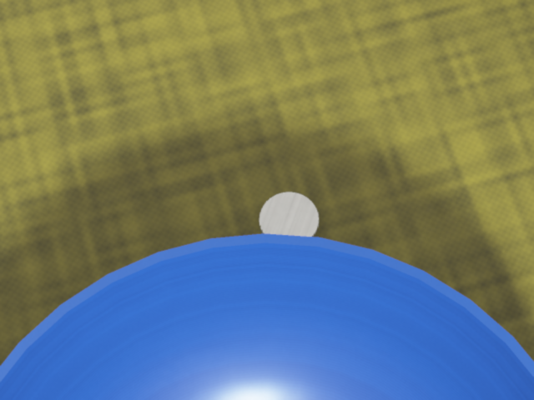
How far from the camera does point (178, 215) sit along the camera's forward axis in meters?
0.498

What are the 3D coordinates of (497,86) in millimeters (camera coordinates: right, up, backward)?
(84, 41, -518)

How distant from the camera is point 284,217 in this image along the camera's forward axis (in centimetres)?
49.5

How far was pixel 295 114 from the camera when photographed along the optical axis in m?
0.514

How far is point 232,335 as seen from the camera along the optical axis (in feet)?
1.482

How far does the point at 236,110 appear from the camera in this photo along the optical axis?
515 millimetres

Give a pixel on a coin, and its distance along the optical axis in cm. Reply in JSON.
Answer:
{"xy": [289, 215], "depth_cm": 49.5}

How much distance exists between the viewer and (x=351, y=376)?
0.453 meters

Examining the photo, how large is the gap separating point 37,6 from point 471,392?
0.220 meters

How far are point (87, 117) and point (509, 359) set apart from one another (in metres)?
0.184

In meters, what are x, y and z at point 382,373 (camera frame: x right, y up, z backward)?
(0.036, -0.055, -0.450)

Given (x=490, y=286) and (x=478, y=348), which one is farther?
(x=490, y=286)

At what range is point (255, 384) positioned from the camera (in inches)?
18.04

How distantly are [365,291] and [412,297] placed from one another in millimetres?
15

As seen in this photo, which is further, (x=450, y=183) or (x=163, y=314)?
(x=450, y=183)

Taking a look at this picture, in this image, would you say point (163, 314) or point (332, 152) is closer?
point (163, 314)

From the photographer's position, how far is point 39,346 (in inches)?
16.43

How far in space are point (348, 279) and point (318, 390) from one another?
44 millimetres
